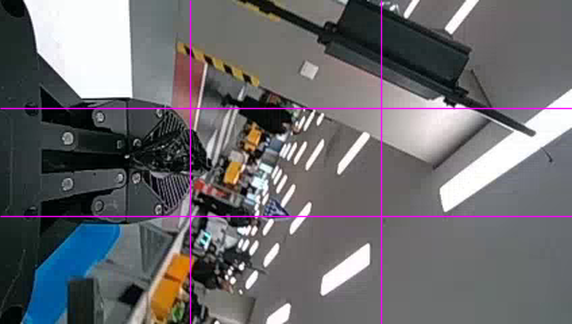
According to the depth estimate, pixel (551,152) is one hundred seventy-eight centimetres from the camera.
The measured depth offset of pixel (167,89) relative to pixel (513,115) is sixty-one centimetres.
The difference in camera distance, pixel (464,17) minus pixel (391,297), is eighty-nine centimetres.
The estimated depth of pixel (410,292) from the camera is two hundred forty-five centimetres.
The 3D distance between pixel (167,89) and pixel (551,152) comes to three hundred three centimetres.
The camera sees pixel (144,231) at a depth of two hundred twenty-nine centimetres.
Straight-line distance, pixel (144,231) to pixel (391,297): two hundred twenty-one centimetres.
